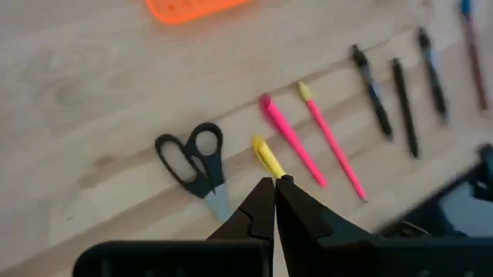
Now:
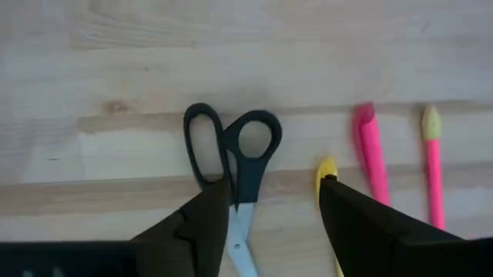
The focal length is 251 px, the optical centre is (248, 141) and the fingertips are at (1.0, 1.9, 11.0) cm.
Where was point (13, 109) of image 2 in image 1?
[23, 195]
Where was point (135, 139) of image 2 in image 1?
[126, 177]
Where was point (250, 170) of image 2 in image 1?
[212, 163]
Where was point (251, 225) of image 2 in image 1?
[228, 198]
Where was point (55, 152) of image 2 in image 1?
[68, 213]
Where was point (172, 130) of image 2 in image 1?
[150, 160]
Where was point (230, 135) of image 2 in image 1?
[190, 146]
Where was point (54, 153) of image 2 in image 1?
[68, 213]
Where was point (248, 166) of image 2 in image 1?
[210, 161]
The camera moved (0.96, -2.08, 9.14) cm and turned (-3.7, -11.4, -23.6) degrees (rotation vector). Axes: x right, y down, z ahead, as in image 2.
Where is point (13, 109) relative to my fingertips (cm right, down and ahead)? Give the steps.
Match in image 1: (23, 195)
Lens distortion: small
Without the rotation = (23, 195) rotated by (3.7, 11.4, 23.6) degrees = (100, 101)
Shift in x = 100 - 13 = 87 px
Pixels from centre = 100 - 248 = -148 px
Depth = (focal length * move right - pixels from centre * move ahead) / shift = (251 * 0.96 - (-148) * 9.14) / 87 = (240.96 - (-1352.72)) / 87 = 1593.68 / 87 = 18.3 cm
Right of the camera ~ -17.4 cm
Down from the camera ~ -2.3 cm
Offset = (right, down, depth) - fingertips = (-17.4, -2.3, 18.3) - (1.0, 1.9, 11.0) = (-18.4, -4.2, 7.3) cm
Is that point where the fingertips would close? no
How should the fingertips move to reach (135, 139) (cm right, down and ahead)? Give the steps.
Match in image 1: (126, 177)
Lens distortion: small
Without the rotation = (126, 177) rotated by (3.7, 11.4, 23.6) degrees = (181, 121)
Shift in x = 181 - 135 = 46 px
Pixels from centre = 181 - 248 = -67 px
Depth = (focal length * move right - pixels from centre * move ahead) / shift = (251 * 0.96 - (-67) * 9.14) / 46 = (240.96 - (-612.38)) / 46 = 853.34 / 46 = 18.6 cm
Right of the camera = (x - centre x) * depth / focal length = (135 - 248) * 18.6 / 251 = -8.4 cm
Down from the camera = (y - centre y) * depth / focal length = (139 - 141) * 18.6 / 251 = -0.1 cm
Offset = (right, down, depth) - fingertips = (-8.4, -0.1, 18.6) - (1.0, 1.9, 11.0) = (-9.4, -2.0, 7.6) cm
Is that point where the fingertips would close? no
